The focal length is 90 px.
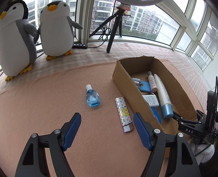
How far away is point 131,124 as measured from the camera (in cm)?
16.7

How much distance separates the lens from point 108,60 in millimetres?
299

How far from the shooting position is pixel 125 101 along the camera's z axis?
0.682 ft

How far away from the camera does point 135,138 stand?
0.159m

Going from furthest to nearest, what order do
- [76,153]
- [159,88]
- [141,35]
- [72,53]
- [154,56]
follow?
[141,35] > [154,56] > [72,53] > [159,88] > [76,153]

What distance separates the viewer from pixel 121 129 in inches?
6.56

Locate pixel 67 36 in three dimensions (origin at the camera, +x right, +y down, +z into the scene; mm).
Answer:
(-135, -169, 227)

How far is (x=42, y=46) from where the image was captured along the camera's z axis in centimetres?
20.8

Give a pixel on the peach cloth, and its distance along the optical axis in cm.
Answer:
[38,102], 15.8 cm

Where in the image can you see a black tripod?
(113, 28)

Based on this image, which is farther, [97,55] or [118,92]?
[97,55]

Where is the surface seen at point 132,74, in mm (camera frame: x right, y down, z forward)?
(73, -44, 265)

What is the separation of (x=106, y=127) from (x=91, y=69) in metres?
0.168

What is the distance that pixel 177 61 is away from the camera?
52.3cm

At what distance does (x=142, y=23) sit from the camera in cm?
41.5

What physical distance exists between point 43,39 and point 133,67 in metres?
0.307

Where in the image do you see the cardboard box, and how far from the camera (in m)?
(127, 82), 0.180 m

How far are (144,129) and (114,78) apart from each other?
0.551 feet

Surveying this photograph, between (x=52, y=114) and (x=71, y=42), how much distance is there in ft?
0.794

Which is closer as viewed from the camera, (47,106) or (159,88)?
(47,106)
